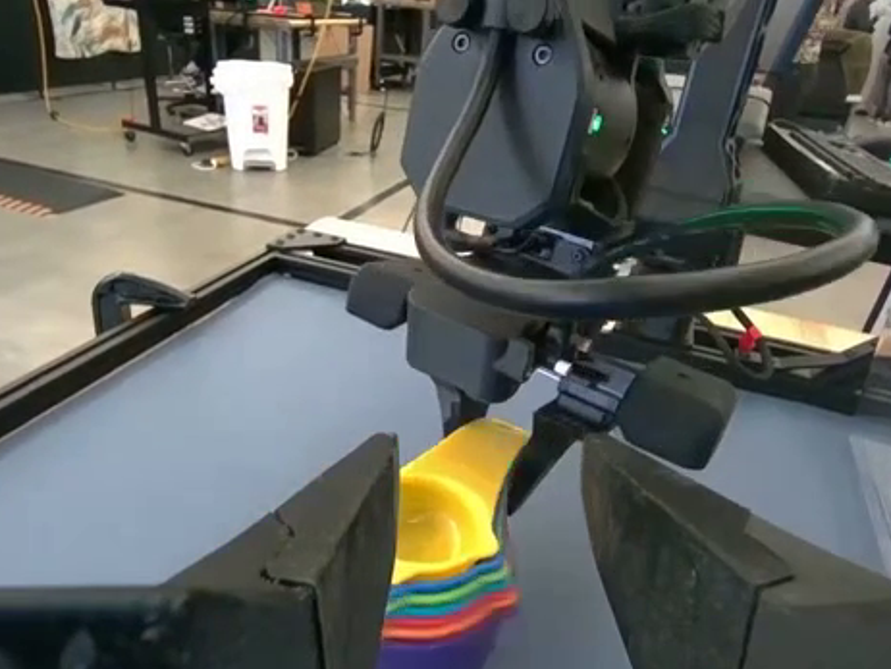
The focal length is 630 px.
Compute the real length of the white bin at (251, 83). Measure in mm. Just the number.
597
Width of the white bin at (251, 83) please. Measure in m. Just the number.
0.356
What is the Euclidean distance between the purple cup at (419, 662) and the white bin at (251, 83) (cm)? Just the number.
390.8
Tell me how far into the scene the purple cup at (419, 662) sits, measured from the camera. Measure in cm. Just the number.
23.1
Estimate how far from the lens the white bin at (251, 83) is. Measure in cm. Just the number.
360.5
